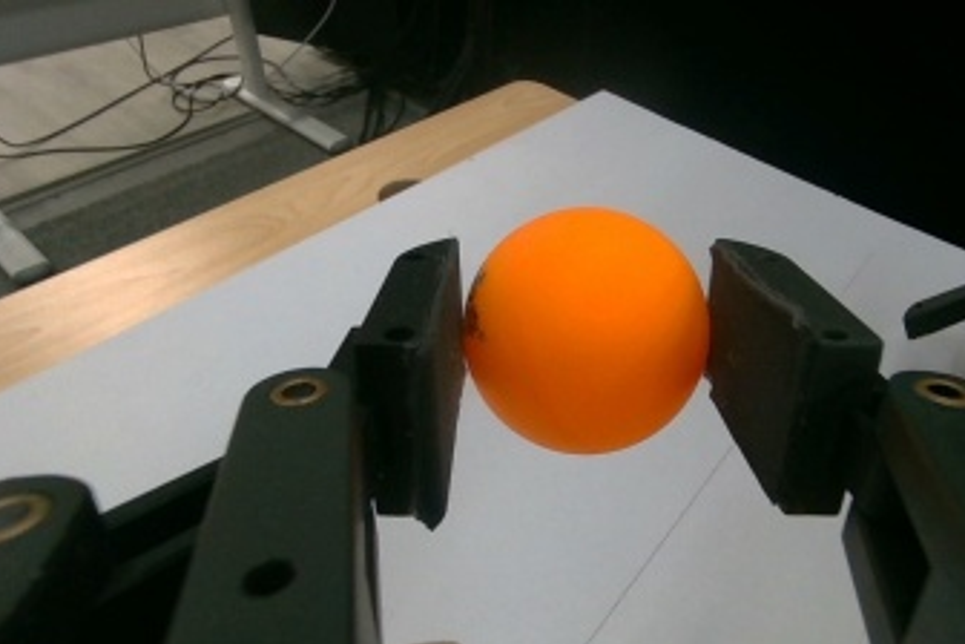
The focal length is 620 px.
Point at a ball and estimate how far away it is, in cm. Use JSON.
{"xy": [590, 329], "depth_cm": 10.4}
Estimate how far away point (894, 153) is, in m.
1.04
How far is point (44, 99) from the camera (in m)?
1.82
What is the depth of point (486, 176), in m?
0.51
